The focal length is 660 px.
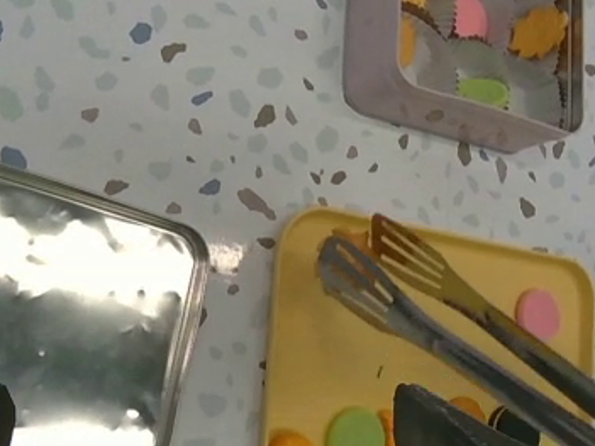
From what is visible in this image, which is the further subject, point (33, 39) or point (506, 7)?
point (506, 7)

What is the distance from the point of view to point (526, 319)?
0.536 meters

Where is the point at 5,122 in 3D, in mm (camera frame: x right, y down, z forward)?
(-163, -56, 361)

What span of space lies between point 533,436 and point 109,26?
16.69 inches

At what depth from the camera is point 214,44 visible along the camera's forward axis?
43.7 cm

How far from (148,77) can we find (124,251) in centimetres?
11.0

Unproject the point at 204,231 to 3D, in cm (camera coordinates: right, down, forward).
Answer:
(-5.9, 0.6, 41.3)

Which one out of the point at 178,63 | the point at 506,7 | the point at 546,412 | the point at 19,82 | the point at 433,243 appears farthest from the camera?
the point at 506,7

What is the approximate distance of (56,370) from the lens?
13.87 inches

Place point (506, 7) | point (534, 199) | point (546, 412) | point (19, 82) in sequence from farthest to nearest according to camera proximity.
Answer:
1. point (534, 199)
2. point (506, 7)
3. point (19, 82)
4. point (546, 412)

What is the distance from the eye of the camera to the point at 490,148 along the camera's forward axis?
0.549 m

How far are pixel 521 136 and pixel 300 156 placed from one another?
0.586 feet

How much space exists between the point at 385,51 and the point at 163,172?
16.6 centimetres

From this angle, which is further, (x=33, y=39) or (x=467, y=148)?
(x=467, y=148)

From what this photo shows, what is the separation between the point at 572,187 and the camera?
0.601 metres

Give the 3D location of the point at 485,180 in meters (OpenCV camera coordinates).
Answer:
(0.149, -0.033, 0.547)

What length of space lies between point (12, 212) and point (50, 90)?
0.247 ft

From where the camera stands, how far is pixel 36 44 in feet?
1.237

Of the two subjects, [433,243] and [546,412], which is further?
[433,243]

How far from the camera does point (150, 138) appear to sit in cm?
40.4

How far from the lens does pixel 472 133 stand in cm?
51.7

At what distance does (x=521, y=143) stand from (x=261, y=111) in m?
0.215

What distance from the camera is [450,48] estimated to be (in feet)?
1.669
